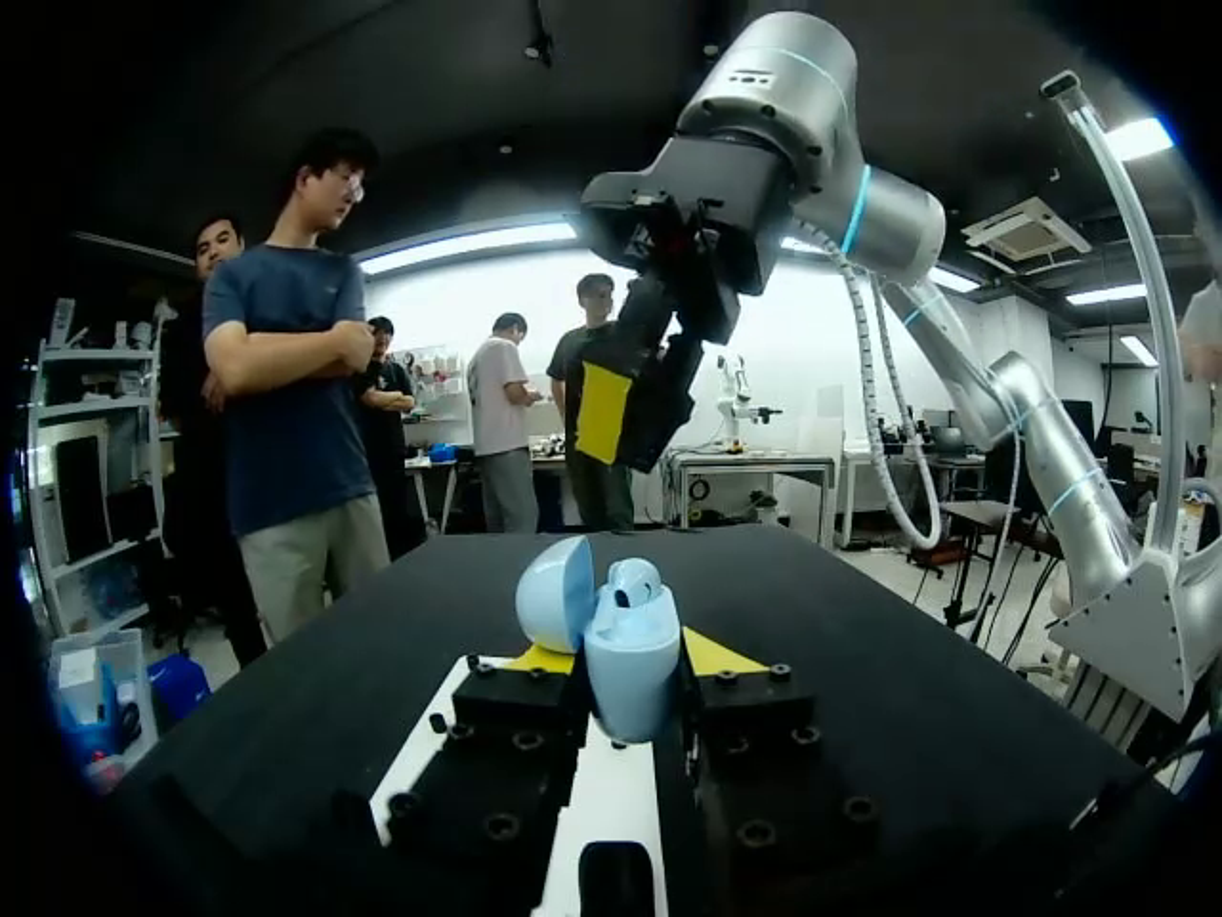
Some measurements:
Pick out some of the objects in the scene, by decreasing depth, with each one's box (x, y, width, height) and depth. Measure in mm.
- white workbench: [836, 447, 149, 101]; 2587 mm
- white workbench: [405, 455, 160, 78]; 2524 mm
- white workbench: [663, 451, 173, 95]; 2326 mm
- computer monitor: [932, 426, 34, 31]; 2156 mm

